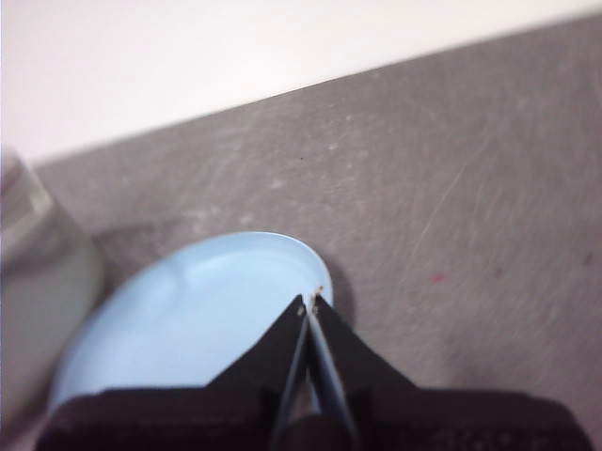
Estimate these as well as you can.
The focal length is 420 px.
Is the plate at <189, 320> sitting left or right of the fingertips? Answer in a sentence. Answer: Aligning the TCP with the plate at <189, 320> requires a shift to the left.
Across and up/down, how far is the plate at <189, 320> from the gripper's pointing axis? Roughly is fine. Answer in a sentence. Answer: To center the plate at <189, 320> on the tool axis, the gripper moves 9 centimeters to the left and 12 centimeters down.
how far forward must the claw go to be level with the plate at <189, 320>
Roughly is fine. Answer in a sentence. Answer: Ignoring sideways offset, the plate at <189, 320> is ahead of the fingertips along the gripper's pointing direction by 17 centimeters.
